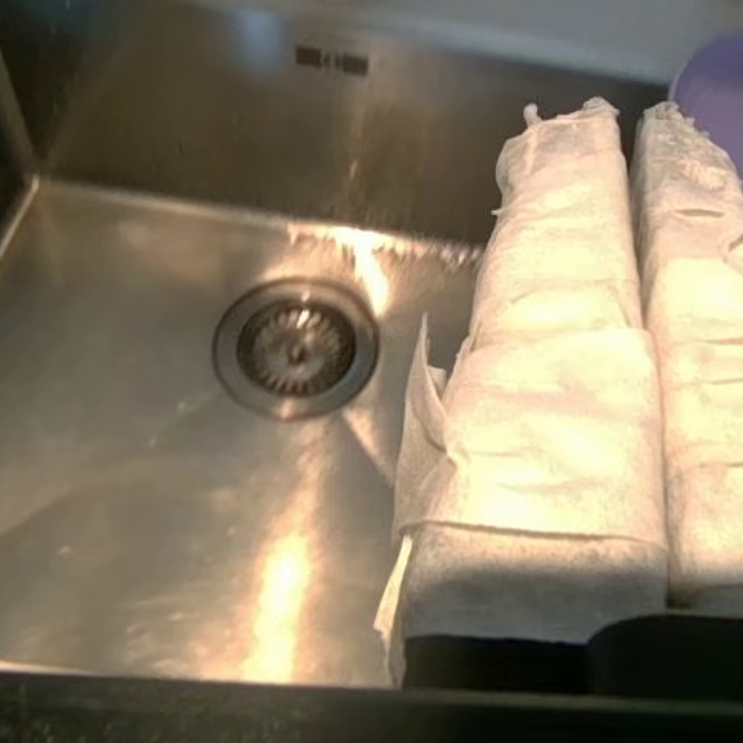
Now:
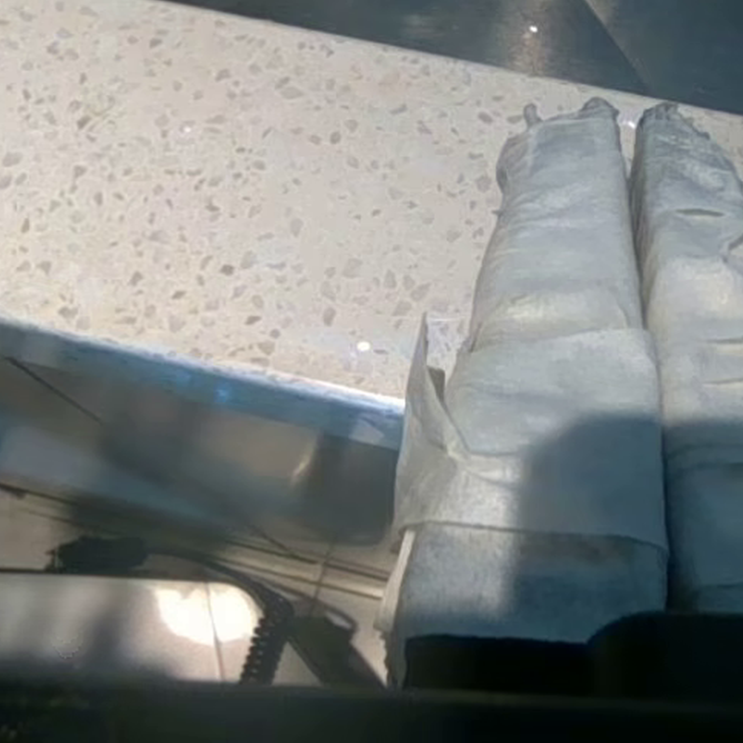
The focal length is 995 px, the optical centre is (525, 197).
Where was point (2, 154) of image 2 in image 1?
out of view
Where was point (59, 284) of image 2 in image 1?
out of view
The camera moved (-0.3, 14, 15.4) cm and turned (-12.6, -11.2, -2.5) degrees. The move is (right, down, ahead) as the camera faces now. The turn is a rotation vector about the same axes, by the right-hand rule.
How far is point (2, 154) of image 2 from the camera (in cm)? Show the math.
Match in image 1: out of view, so can't triangulate
Depth by eye ≈ 25.9 cm
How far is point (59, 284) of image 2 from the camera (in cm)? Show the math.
Match in image 1: out of view, so can't triangulate
Depth by eye ≈ 24.2 cm
